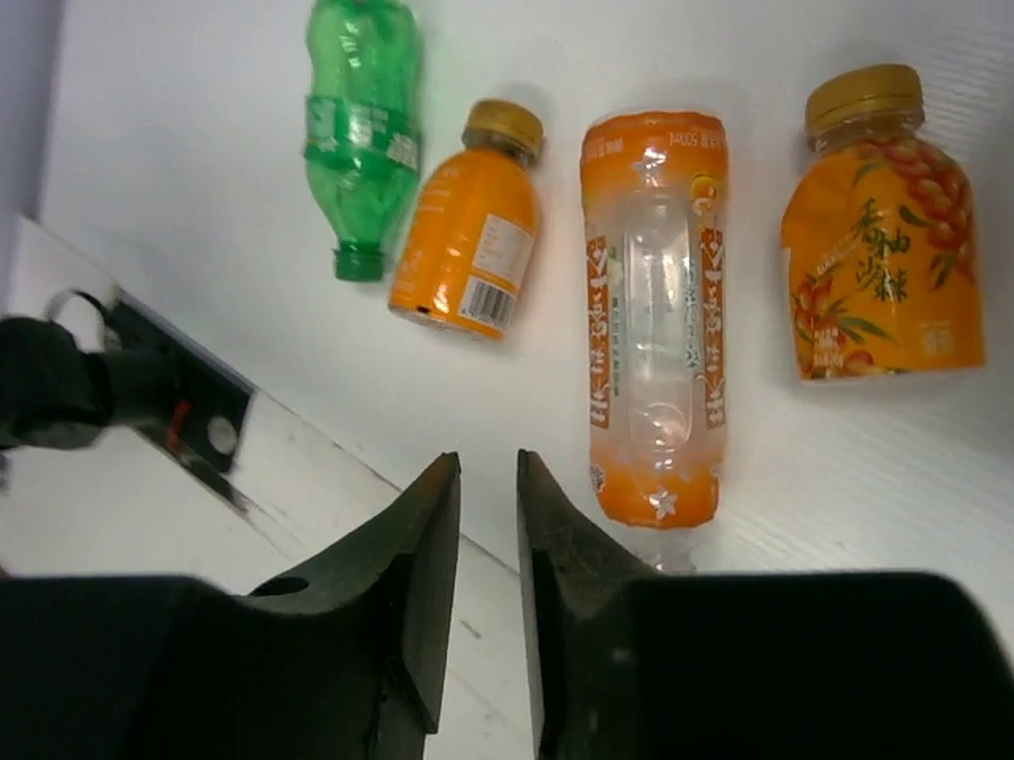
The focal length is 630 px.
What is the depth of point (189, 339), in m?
0.514
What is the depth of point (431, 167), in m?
0.373
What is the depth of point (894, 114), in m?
0.223
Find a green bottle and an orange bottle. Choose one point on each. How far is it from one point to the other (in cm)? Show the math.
Green bottle: pixel (360, 154), depth ≈ 34.1 cm
Orange bottle: pixel (472, 233), depth ≈ 29.2 cm
Offset across the image ≈ 8.5 cm
Depth offset = 34.1 − 29.2 = 4.9 cm
Total distance = √(offset across the image² + depth offset²) = √(8.5² + 4.9²) = 9.8 cm
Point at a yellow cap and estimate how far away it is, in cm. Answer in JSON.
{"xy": [878, 87], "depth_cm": 22.5}
